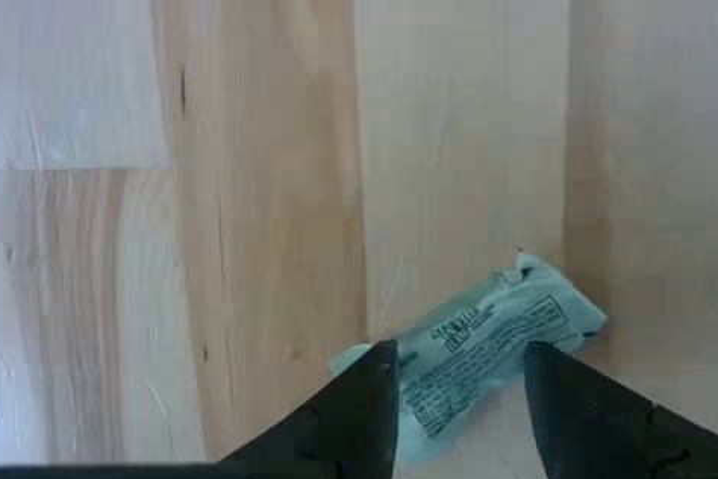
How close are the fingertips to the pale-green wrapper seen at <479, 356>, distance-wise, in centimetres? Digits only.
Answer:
0.4
